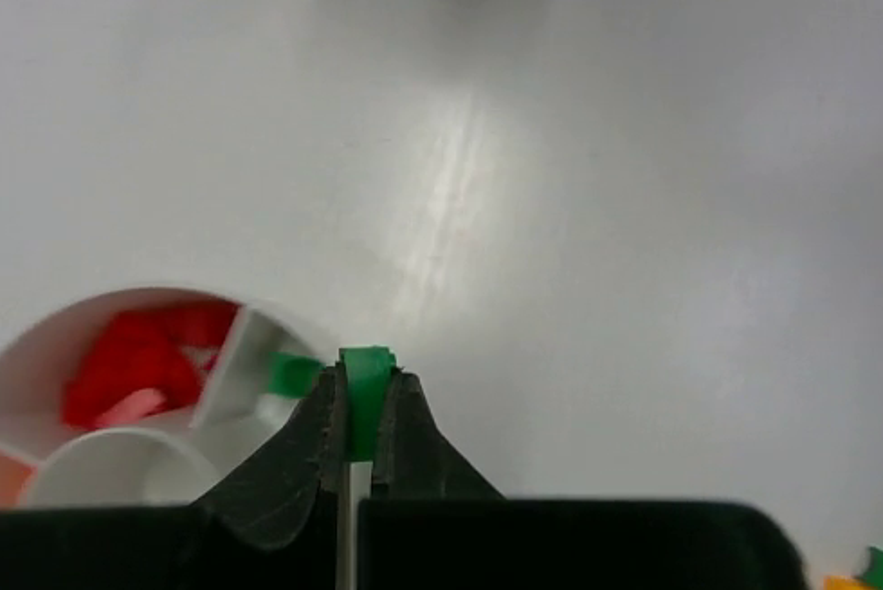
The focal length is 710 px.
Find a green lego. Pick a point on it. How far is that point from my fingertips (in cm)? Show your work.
Where the fingertips would meet: pixel (373, 386), depth ≈ 14.9 cm
Green lego: pixel (292, 370), depth ≈ 26.0 cm
Ahead = object depth − fingertip depth = 26.0 − 14.9 = 11.1 cm
Right of the fingertips ≈ -3.5 cm
Down from the fingertips ≈ 0.8 cm
Distance = √(ahead² + right² + down²) = √(11.1² + (-3.5)² + 0.8²) = 11.7 cm
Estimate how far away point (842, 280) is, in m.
0.31
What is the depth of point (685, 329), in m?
0.31
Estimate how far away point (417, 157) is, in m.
0.32
